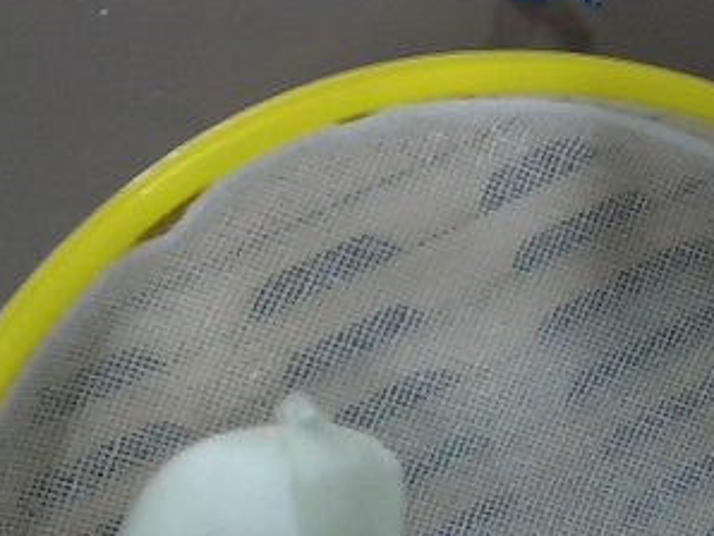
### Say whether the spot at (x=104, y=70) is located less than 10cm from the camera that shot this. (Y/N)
N

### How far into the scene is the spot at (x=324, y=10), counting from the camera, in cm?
About 23.9cm.

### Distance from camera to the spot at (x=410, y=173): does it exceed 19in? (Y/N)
N

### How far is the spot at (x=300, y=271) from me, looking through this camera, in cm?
That's 20.8cm.

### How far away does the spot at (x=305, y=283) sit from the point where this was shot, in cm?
Maybe 20.9cm.

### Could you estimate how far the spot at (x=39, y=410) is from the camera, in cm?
The spot at (x=39, y=410) sits about 20.2cm away.

